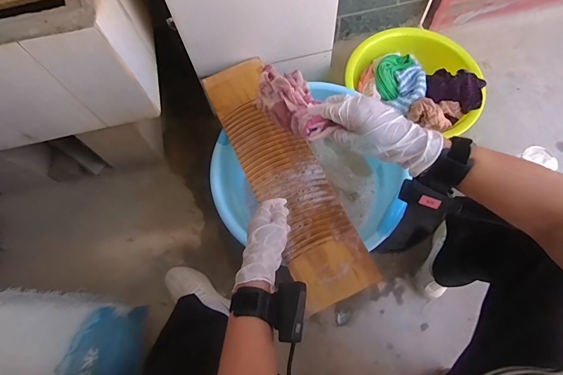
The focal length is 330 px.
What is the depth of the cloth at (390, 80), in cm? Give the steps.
Edges: (408, 54), (384, 100)
True span ≈ 14.4 cm
Span in the image = sqrt((408 - 384)^2 + (100 - 54)^2) = 52 px
Depth = focal length * true span / span in the image = 330 * 14.4 / 52 = 91.4 cm
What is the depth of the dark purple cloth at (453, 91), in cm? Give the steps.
Edges: (426, 84), (486, 84)
True span ≈ 15.7 cm
Span in the image = 486 - 426 = 60 px
Depth = focal length * true span / span in the image = 330 * 15.7 / 60 = 86.3 cm
